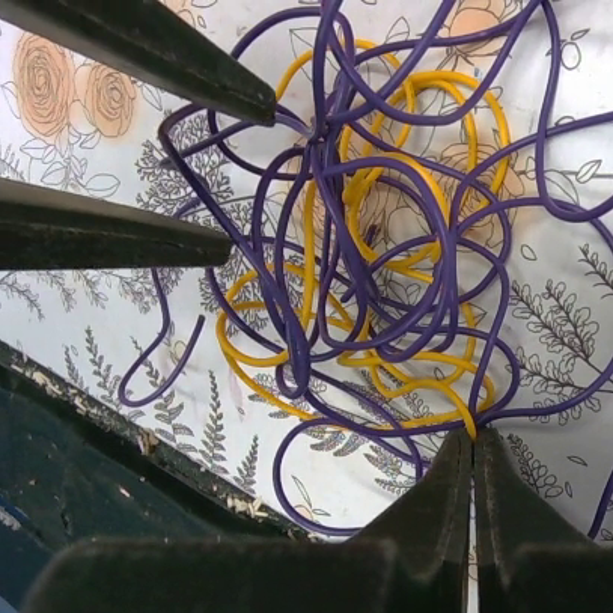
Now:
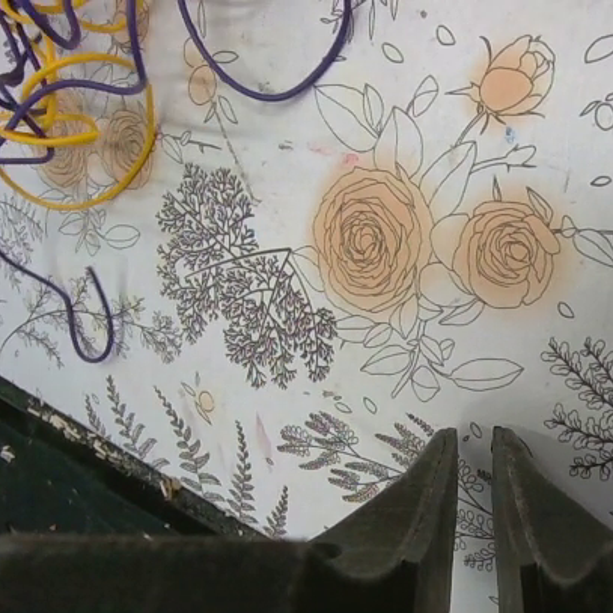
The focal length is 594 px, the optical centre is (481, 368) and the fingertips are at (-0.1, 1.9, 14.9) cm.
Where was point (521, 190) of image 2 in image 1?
[487, 132]
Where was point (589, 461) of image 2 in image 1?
[548, 405]
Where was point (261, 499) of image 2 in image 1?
[232, 449]
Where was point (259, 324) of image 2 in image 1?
[233, 272]
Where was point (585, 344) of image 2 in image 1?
[546, 286]
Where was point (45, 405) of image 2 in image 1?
[29, 361]
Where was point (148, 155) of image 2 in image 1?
[129, 103]
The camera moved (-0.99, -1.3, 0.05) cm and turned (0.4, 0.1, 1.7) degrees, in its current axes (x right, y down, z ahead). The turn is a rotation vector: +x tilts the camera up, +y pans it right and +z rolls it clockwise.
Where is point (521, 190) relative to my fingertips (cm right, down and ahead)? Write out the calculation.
Match in image 1: (487, 132)
Lens distortion: small
Without the rotation = (487, 132) rotated by (-0.4, -0.1, -1.7) degrees = (479, 137)
Shift in y = 137 − 190 = -53 px
Pixels from centre = 137 − 368 = -231 px
Depth = (focal length × move down − pixels from centre × move ahead) / shift = (594 × (-1.3) − (-231) × 0.05) / (-53) = (-772.2 − (-11.55)) / (-53) = -760.65 / (-53) = 14.4 cm
Right of the camera = (x − centre x) × depth / focal length = (521 − 481) × 14.4 / 594 = 1.0 cm
Down from the camera = (y − centre y) × depth / focal length = (190 − 368) × 14.4 / 594 = -4.3 cm
Offset = (right, down, depth) − fingertips = (1.0, -4.3, 14.4) − (-0.1, 1.9, 14.9) = (1.1, -6.2, -0.5) cm
Would the fingertips close on that exact spot? no
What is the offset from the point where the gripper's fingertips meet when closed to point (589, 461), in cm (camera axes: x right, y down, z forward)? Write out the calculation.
Match in image 1: (548, 405)
Lens distortion: small
Without the rotation = (548, 405) rotated by (-0.4, -0.1, -1.7) degrees = (548, 407)
Shift in y = 407 − 461 = -54 px
Pixels from centre = 407 − 368 = 39 px
Depth = (focal length × move down − pixels from centre × move ahead) / shift = (594 × (-1.3) − 39 × 0.05) / (-54) = (-772.2 − 1.95) / (-54) = -774.15 / (-54) = 14.3 cm
Right of the camera = (x − centre x) × depth / focal length = (589 − 481) × 14.3 / 594 = 2.6 cm
Down from the camera = (y − centre y) × depth / focal length = (461 − 368) × 14.3 / 594 = 2.2 cm
Offset = (right, down, depth) − fingertips = (2.6, 2.2, 14.3) − (-0.1, 1.9, 14.9) = (2.7, 0.3, -0.6) cm
Would the fingertips close on that exact spot? maybe
